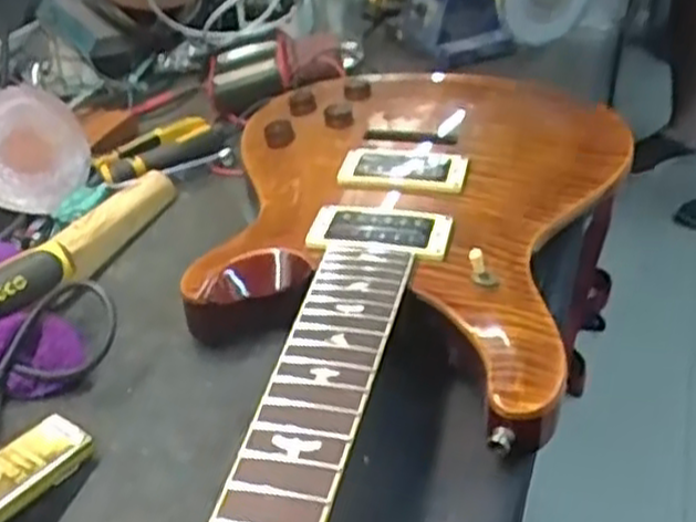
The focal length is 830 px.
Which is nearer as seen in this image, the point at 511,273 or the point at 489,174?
the point at 511,273

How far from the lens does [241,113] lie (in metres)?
0.830

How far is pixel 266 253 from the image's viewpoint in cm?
55.0

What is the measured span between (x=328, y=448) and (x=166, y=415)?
15.6 cm

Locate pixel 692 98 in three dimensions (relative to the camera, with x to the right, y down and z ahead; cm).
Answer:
(87.9, -41.5, 219.2)

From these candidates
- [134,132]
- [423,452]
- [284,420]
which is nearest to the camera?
[284,420]

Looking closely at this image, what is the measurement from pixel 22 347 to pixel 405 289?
0.827 feet

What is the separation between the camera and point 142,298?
2.050ft

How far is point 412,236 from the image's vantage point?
55.7cm

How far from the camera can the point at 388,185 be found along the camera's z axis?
2.017ft

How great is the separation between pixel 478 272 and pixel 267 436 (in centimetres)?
18.0

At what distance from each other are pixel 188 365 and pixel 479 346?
0.639ft

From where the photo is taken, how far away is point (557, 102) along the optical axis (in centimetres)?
77.9

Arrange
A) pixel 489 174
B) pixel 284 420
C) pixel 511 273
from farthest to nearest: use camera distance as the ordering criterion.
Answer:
pixel 489 174, pixel 511 273, pixel 284 420

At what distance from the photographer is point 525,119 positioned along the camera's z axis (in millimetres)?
673

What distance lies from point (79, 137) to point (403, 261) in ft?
1.164

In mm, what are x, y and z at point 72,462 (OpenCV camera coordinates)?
(-157, 115, 466)

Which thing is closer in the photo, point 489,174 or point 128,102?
point 489,174

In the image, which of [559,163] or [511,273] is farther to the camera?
[559,163]

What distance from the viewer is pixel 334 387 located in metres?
0.434

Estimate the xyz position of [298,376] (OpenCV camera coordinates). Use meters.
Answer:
(-0.027, 0.062, 0.442)

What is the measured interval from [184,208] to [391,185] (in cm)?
20.4

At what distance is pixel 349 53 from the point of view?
37.64 inches
